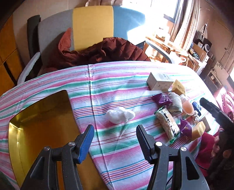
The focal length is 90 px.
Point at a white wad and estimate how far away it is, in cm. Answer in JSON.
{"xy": [120, 115], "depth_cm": 20.8}
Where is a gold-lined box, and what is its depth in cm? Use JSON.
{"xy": [43, 124], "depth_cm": 20.2}
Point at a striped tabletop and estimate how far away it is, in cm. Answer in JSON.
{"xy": [117, 153], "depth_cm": 18.5}
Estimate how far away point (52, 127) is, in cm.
20.1
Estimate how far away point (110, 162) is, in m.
0.173
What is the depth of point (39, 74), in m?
0.630
